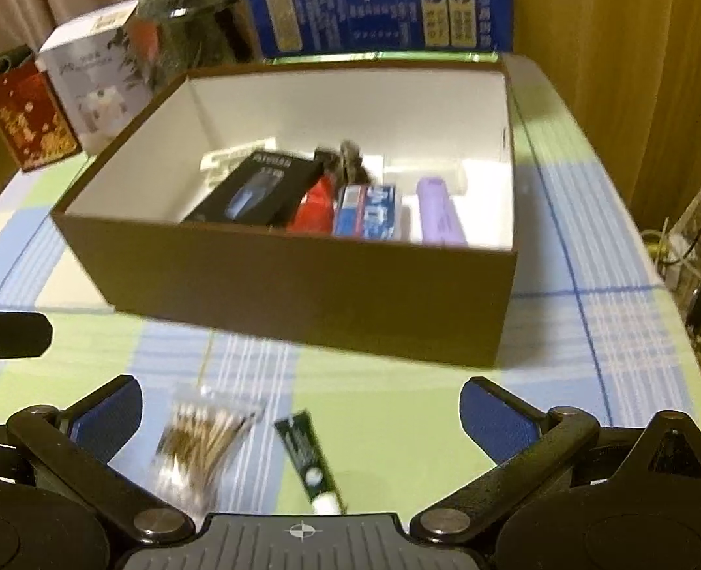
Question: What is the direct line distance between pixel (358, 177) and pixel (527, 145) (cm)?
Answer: 20.4 centimetres

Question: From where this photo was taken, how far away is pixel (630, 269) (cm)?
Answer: 37.3 centimetres

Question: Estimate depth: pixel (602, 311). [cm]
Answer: 35.0 centimetres

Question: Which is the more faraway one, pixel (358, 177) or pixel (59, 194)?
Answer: pixel (59, 194)

